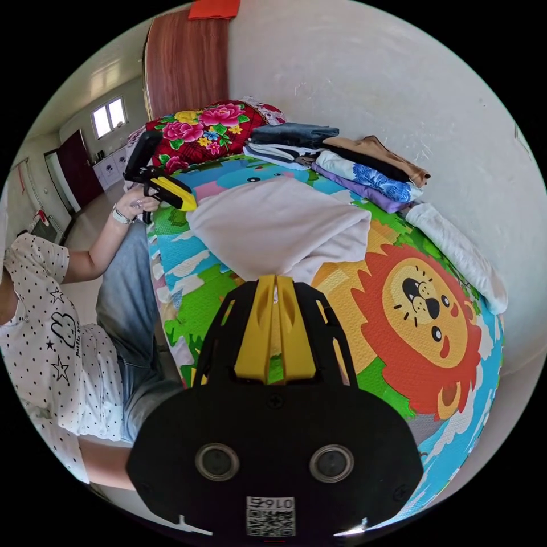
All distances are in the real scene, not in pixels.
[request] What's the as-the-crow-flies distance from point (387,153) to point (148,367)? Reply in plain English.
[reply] Around 124.8 centimetres.
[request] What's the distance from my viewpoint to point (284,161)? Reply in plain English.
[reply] About 60.0 centimetres.
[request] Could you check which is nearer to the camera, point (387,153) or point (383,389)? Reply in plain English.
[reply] It looks like point (383,389) is nearer.
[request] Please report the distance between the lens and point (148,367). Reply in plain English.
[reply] Depth: 40.5 centimetres.
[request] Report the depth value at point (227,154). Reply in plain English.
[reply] It's roughly 70.4 centimetres from the lens.
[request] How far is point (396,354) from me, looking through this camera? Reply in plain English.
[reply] 19.1 centimetres, roughly.
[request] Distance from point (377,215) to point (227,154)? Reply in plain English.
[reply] I'd say 80.4 centimetres.
